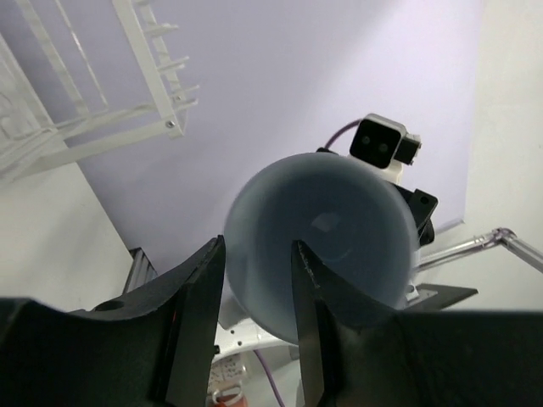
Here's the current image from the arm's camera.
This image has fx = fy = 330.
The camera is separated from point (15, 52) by 54.8 centimeters.
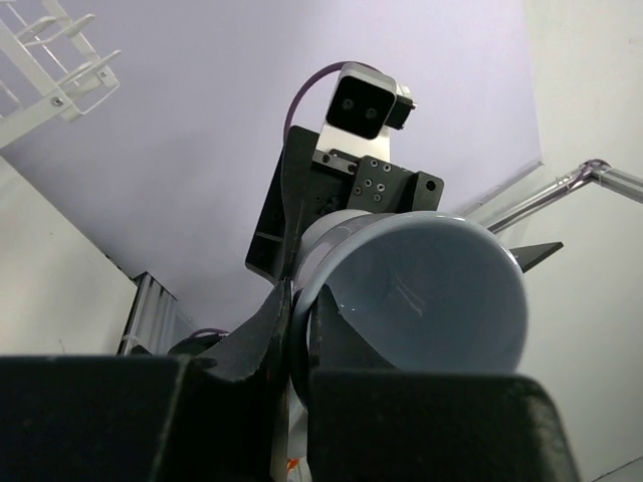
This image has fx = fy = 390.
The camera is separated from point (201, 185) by 70.2 centimeters.
